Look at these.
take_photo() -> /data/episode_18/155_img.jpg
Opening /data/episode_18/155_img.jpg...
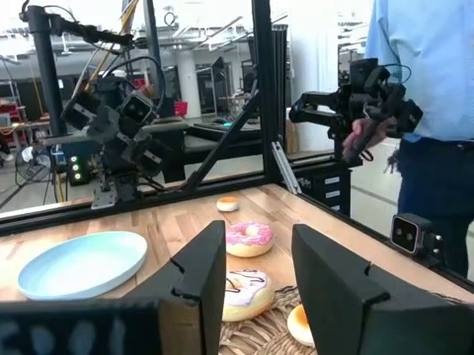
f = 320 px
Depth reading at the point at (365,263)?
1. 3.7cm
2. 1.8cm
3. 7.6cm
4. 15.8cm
3.
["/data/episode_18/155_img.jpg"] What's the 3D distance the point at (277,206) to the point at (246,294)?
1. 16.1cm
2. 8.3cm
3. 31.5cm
3.
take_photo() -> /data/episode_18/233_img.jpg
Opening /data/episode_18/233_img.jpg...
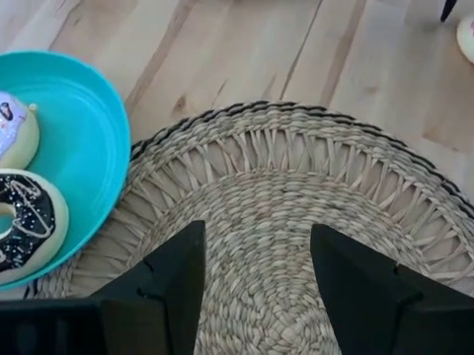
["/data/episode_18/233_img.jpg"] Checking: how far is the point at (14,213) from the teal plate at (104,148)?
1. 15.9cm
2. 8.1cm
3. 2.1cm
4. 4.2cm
2.
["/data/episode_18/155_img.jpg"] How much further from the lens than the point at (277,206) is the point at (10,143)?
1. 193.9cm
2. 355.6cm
2.
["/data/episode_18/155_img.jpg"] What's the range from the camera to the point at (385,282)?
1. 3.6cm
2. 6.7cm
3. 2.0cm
2.
